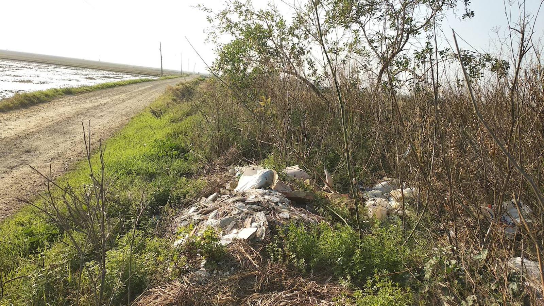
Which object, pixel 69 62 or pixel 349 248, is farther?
pixel 69 62

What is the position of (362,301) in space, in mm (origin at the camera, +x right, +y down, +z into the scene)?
(591, 962, 2002)

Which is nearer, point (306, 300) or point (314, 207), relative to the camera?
point (306, 300)

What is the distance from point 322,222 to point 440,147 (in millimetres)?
1205

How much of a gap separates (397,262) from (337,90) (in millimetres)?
1447

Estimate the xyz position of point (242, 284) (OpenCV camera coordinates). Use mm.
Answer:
(-231, 1032, 2420)

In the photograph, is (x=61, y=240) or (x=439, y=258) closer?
(x=439, y=258)

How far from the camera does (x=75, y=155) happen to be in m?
6.27

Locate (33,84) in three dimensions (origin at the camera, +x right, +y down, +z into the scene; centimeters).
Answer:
(-1503, -433, 1939)

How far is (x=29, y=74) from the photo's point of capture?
26.0 m

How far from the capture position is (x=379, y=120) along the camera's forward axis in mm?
3691

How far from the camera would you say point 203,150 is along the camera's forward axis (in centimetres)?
595

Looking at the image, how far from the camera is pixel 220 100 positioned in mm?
6957

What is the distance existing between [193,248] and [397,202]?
2.15 m

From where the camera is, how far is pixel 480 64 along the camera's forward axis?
16.1 ft

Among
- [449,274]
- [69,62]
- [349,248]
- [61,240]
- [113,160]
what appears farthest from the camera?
[69,62]

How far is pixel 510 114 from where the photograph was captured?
8.63ft

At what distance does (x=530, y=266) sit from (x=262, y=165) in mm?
3392

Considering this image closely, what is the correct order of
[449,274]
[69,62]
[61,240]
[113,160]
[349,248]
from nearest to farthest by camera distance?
[449,274] → [349,248] → [61,240] → [113,160] → [69,62]

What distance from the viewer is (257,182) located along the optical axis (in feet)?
12.9

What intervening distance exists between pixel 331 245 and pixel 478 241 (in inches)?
41.4

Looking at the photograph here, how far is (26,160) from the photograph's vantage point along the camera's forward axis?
18.7 feet

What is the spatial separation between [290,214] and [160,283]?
1378 millimetres
